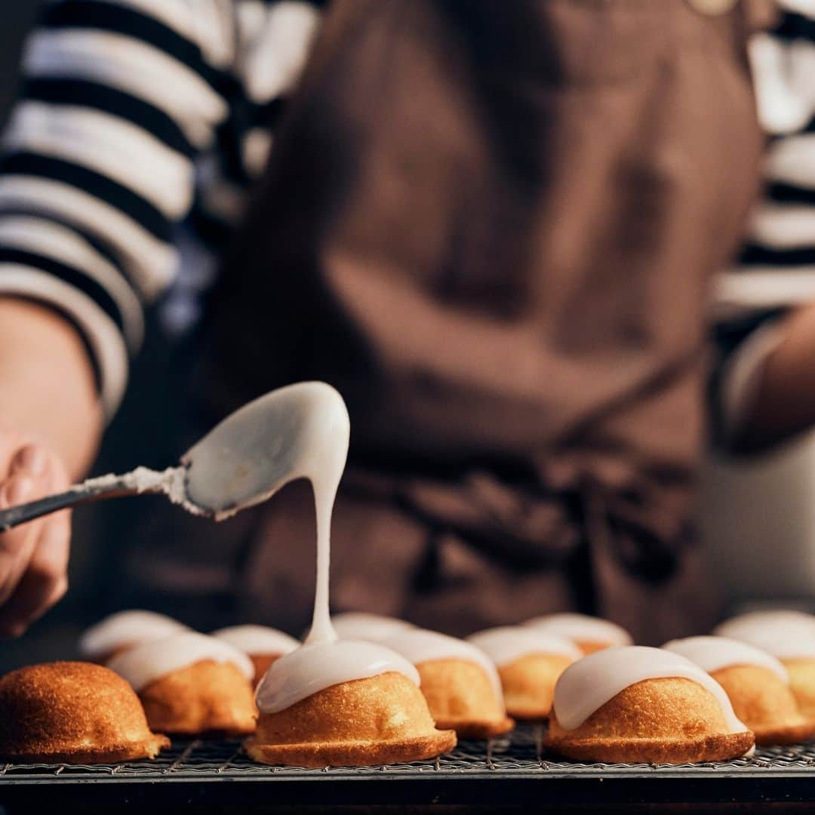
Query: How long is the baked pastry at (343, 710), in centimeters?
Result: 6.7cm
Query: At what distance from the camera does the baked pastry at (343, 710) appear, in centimeters?
Result: 58.3cm
